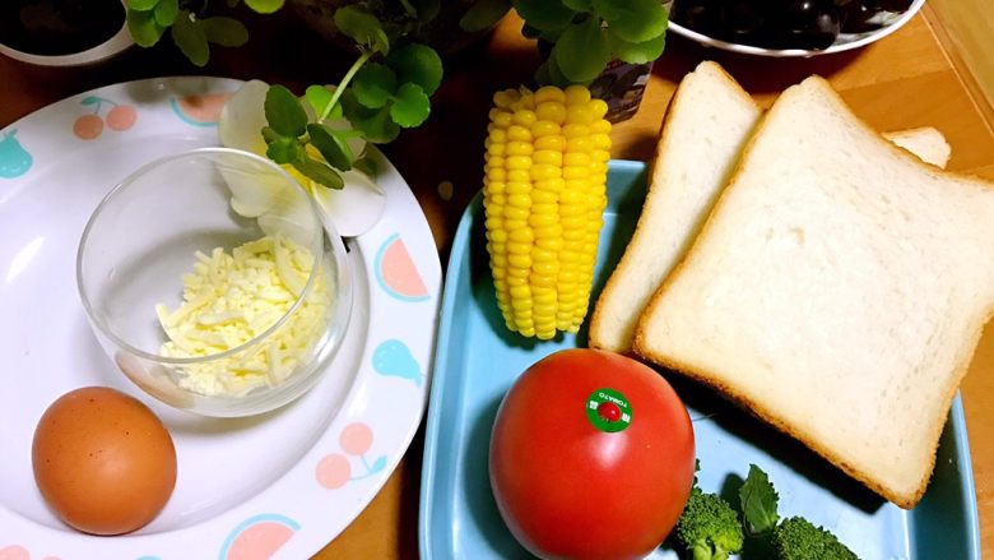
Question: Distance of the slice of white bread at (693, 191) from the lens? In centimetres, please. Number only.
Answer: 49.8

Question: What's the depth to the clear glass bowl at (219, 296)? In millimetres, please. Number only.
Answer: 458

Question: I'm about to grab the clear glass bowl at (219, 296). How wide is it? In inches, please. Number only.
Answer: 3.6

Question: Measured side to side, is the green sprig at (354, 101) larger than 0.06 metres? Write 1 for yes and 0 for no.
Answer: 0

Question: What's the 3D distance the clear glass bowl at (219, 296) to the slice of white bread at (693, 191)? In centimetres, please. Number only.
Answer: 18.5

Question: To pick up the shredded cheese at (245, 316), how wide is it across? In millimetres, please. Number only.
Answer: 63

